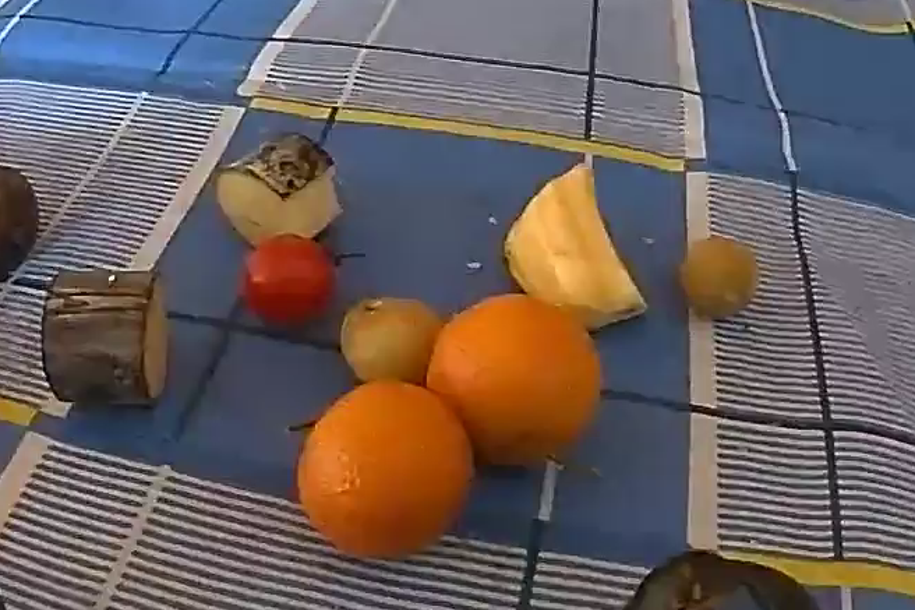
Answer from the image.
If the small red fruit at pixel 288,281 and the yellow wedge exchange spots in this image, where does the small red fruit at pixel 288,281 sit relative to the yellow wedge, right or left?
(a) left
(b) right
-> b
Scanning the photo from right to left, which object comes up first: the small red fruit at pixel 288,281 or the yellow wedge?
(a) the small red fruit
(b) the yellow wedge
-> b
